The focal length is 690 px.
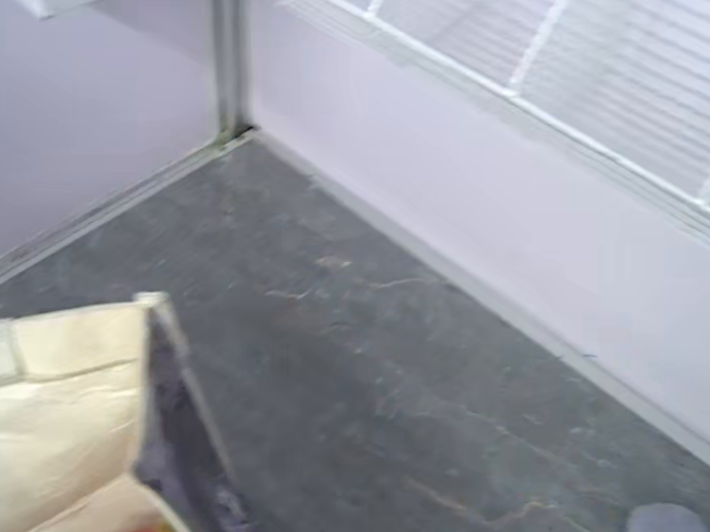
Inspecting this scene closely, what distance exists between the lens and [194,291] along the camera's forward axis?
0.681 metres

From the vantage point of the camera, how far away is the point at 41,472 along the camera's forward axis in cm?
35.6

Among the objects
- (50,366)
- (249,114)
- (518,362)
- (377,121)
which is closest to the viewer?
(50,366)

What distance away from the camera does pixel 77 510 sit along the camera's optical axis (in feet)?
1.270

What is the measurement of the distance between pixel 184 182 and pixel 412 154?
10.31 inches

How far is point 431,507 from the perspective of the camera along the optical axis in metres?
0.557

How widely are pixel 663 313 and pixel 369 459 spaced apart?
0.928 feet

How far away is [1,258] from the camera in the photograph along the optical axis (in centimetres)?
71.1

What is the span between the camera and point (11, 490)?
35.8 cm

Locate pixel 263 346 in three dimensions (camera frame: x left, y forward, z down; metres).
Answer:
(0.085, 0.644, 0.069)

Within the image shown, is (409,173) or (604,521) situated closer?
(604,521)

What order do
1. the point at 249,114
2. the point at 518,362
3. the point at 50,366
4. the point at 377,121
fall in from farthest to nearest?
the point at 249,114
the point at 377,121
the point at 518,362
the point at 50,366

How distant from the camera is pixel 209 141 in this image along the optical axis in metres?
0.870

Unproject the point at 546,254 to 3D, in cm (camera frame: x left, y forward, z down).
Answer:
(-18.3, 66.6, -1.2)

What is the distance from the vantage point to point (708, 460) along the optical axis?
607mm

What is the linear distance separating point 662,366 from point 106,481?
0.488 metres

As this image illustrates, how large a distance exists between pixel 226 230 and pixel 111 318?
1.434 feet

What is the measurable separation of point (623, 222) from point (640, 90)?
4.61 inches

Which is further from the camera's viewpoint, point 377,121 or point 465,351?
point 377,121

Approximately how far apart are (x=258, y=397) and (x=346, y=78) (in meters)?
0.330

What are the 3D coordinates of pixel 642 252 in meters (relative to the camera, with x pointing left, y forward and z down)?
(-0.247, 0.598, -0.012)

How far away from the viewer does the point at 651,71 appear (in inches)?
19.98

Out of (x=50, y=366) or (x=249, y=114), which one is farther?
(x=249, y=114)
